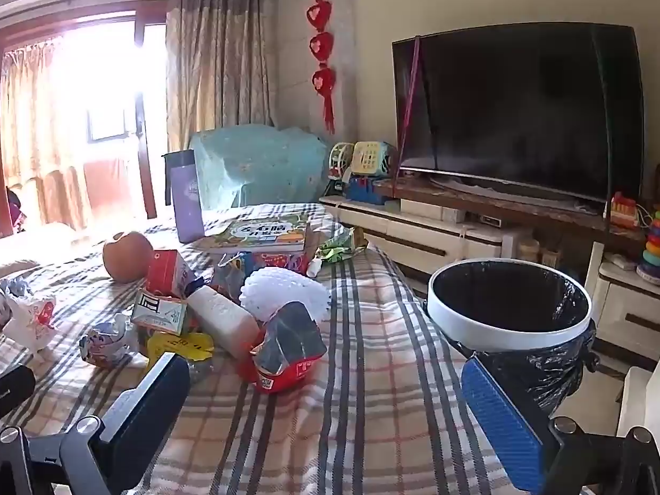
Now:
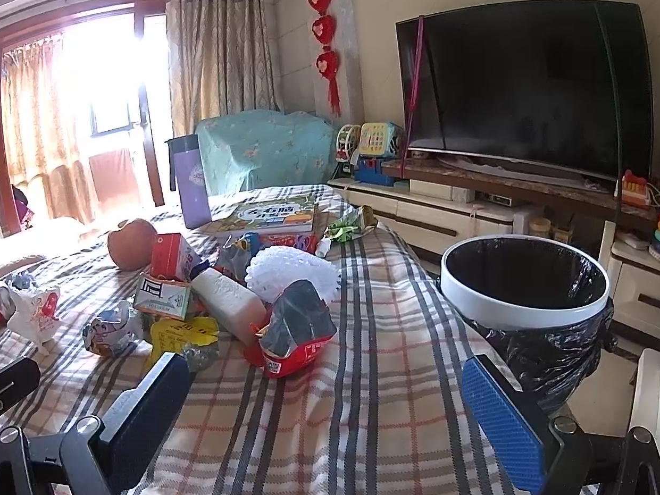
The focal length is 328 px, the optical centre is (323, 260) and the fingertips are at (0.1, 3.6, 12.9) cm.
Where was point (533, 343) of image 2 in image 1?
[515, 364]
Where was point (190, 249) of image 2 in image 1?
[184, 265]
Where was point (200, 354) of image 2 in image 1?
[194, 369]
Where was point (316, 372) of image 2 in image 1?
[306, 389]
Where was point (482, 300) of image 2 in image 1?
[467, 323]
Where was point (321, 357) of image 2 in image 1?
[311, 375]
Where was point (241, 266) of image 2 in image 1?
[235, 285]
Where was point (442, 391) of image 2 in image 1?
[426, 409]
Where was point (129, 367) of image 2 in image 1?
[124, 379]
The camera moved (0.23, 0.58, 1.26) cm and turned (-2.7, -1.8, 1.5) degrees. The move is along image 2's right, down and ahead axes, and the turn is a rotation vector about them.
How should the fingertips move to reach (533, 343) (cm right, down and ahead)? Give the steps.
Same point in image 1: (515, 364)
Lens distortion: too large to triangulate
Depth ≈ 23.3 cm
Right of the camera ≈ 18.0 cm
Down from the camera ≈ 7.0 cm
Offset = (right, down, depth) − fingertips = (18.0, 7.0, 23.3) − (0.1, 3.6, 12.9) = (17.9, 3.4, 10.4) cm
If I closed now, would that point be between the fingertips? no
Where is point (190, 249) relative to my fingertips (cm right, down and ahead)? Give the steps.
Same point in image 1: (184, 265)
Lens distortion: small
Corrected for the turn = (184, 265) rotated by (2.7, 1.8, -1.5) degrees = (196, 253)
Parallax in x = 196 − 190 = 6 px, too small to triangulate
Depth ≈ 34.1 cm
Right of the camera ≈ -14.7 cm
Down from the camera ≈ -1.2 cm
Offset = (right, down, depth) − fingertips = (-14.7, -1.2, 34.1) − (0.1, 3.6, 12.9) = (-14.8, -4.8, 21.2) cm
If I closed now, would that point be between the fingertips? no
